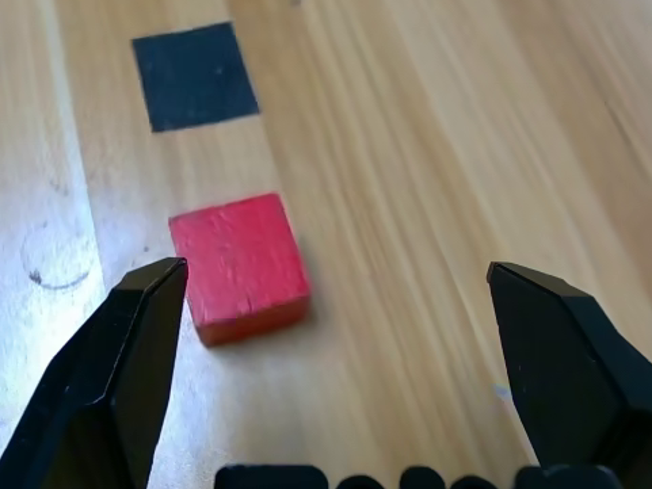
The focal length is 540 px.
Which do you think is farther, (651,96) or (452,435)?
(651,96)

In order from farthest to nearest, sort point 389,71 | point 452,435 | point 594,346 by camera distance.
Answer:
point 389,71
point 452,435
point 594,346

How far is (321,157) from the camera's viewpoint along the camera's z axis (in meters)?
0.23

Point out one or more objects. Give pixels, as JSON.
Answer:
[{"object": "red block", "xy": [240, 268]}]

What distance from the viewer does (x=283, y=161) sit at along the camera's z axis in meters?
0.23

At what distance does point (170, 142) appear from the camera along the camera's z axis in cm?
23.2

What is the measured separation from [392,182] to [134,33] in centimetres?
14.6

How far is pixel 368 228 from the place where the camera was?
21.6 cm

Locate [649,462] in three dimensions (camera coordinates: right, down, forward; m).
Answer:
(0.048, 0.032, 0.081)

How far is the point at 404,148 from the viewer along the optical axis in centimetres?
23.3

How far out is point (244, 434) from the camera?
0.605ft

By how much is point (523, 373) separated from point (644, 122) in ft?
0.62

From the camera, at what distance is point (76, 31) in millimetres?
252

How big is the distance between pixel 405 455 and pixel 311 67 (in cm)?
17.5

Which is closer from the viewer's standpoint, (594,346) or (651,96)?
(594,346)

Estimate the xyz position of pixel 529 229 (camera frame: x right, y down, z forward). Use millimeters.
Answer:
(82, -6, 220)

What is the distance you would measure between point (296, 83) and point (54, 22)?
4.86 inches

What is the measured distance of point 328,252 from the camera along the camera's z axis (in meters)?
0.21
